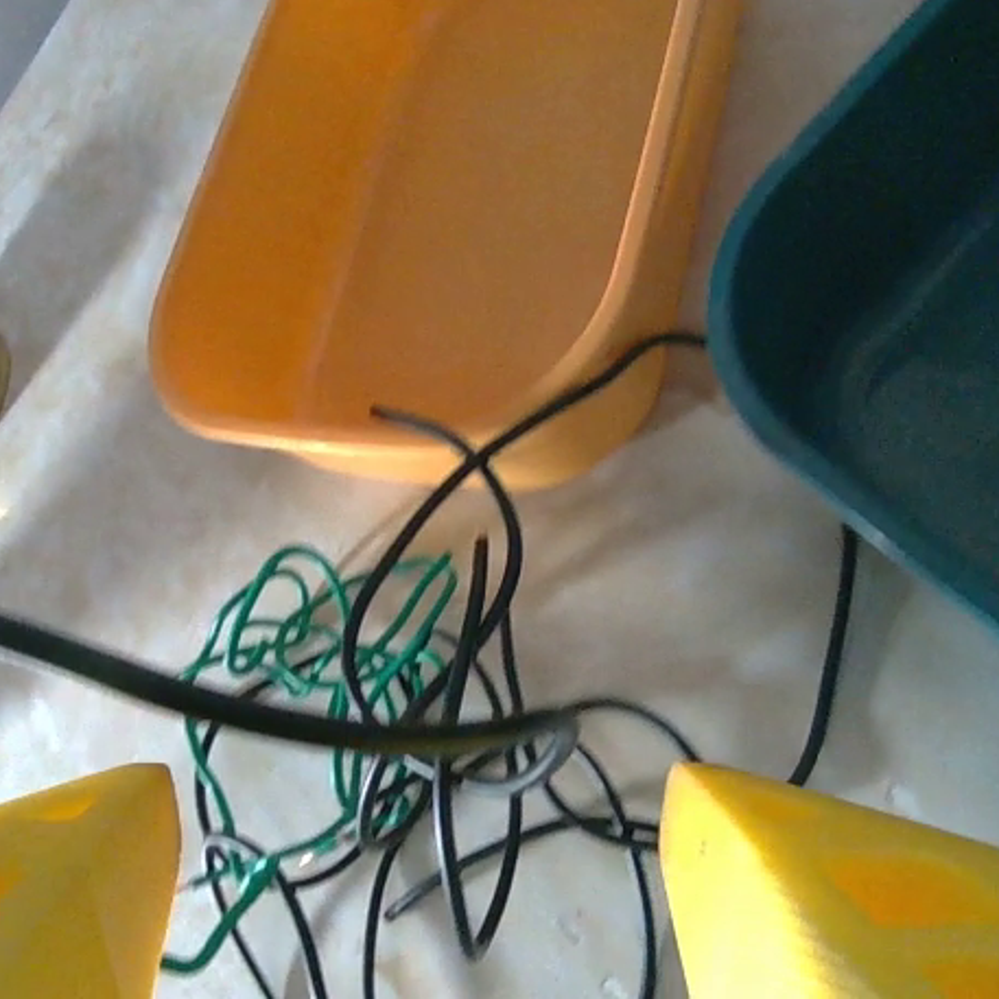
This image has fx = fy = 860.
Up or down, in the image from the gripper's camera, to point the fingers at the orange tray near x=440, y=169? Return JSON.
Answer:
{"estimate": "up"}
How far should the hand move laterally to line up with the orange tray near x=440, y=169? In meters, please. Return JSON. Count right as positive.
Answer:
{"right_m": 0.010}
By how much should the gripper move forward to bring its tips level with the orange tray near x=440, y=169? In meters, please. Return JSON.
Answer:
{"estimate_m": 0.274}
